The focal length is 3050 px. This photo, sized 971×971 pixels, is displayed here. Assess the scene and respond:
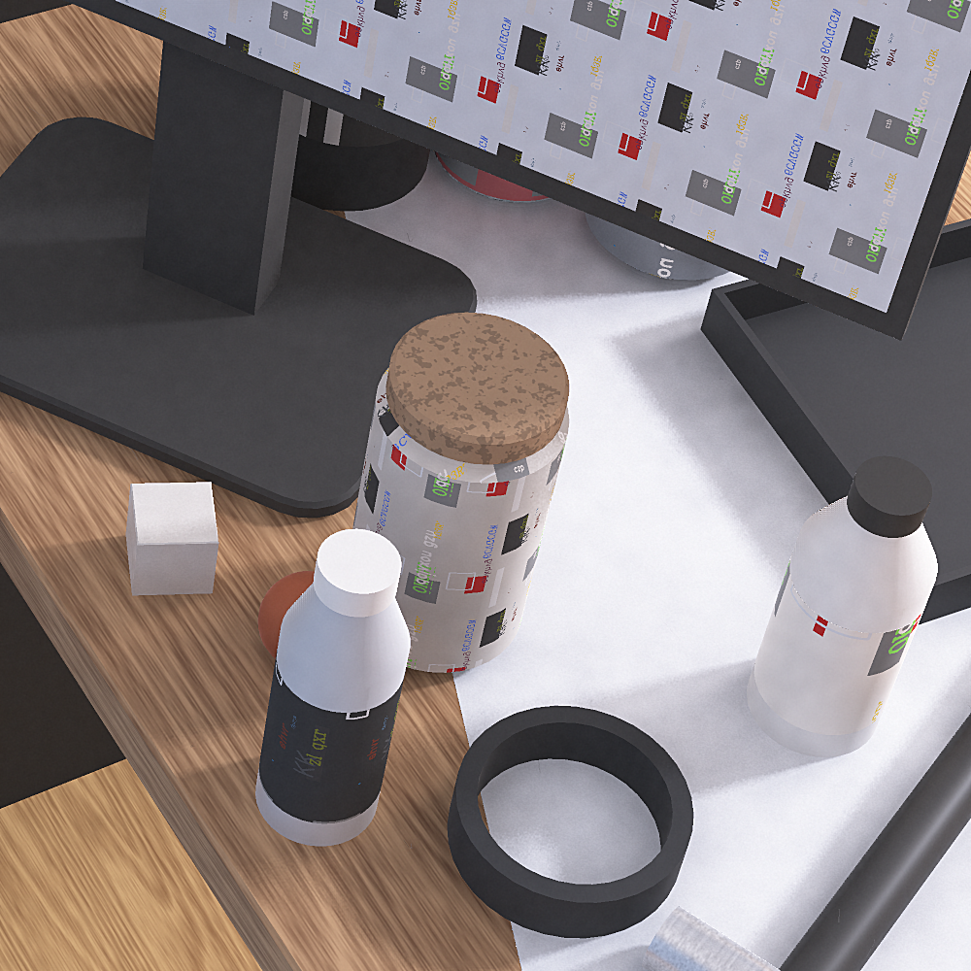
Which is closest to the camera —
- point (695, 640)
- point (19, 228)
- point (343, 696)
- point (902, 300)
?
point (343, 696)

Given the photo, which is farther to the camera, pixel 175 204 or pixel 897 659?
pixel 175 204

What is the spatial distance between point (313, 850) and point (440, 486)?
14.9cm

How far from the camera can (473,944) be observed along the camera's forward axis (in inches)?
45.16

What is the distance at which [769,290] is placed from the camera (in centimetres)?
138.3

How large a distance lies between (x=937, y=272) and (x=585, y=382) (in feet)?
0.63

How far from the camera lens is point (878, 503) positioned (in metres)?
1.14

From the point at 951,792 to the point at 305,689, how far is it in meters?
0.27

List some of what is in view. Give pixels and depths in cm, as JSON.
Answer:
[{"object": "bottle", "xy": [335, 694], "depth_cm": 109.7}]

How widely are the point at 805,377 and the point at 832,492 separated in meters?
0.07

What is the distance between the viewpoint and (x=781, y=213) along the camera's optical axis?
3.818 feet

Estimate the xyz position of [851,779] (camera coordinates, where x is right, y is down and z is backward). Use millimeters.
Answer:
(147, 118, -1226)

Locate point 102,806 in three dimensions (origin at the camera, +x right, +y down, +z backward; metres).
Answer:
(-0.277, 0.232, -2.204)

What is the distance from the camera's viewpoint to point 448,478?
113.9 centimetres

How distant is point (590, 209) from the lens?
47.34 inches

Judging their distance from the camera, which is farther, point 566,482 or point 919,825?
point 566,482

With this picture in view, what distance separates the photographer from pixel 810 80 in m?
1.12

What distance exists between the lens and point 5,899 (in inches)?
84.23
